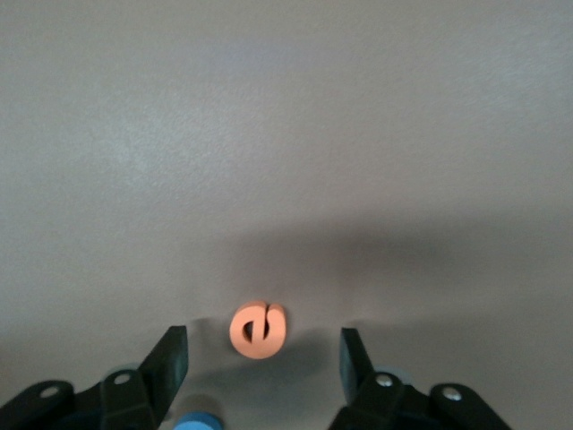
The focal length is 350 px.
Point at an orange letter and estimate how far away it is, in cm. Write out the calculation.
Pixel: (258, 330)
Edges: (229, 330), (286, 330)
Size in pixels = 286 - 229 = 57 px
True size ≈ 2.7 cm
Distance = focal length · true size / size in pixels = 350 · 2.7 / 57 = 16.6 cm
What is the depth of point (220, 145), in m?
0.161
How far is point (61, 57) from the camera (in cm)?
15.9
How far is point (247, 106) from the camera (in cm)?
16.0
